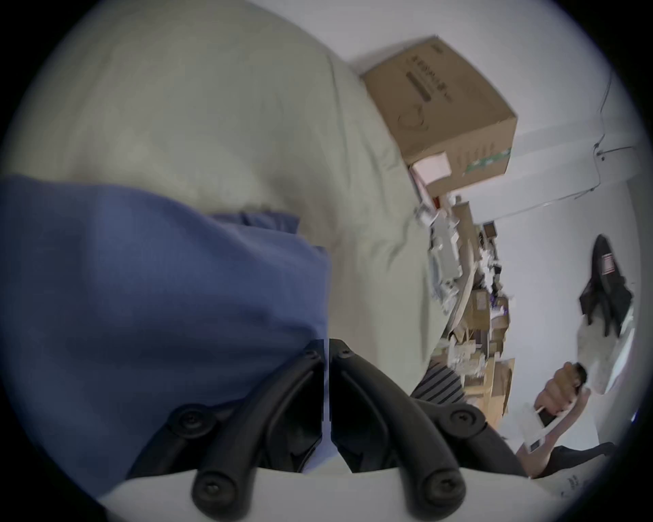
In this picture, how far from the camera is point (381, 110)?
Looks like 63.1 centimeters.
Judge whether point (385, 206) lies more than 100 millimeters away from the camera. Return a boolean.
True
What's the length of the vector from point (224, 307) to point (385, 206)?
29.5 centimeters
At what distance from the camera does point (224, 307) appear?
Looks like 9.8 centimeters.
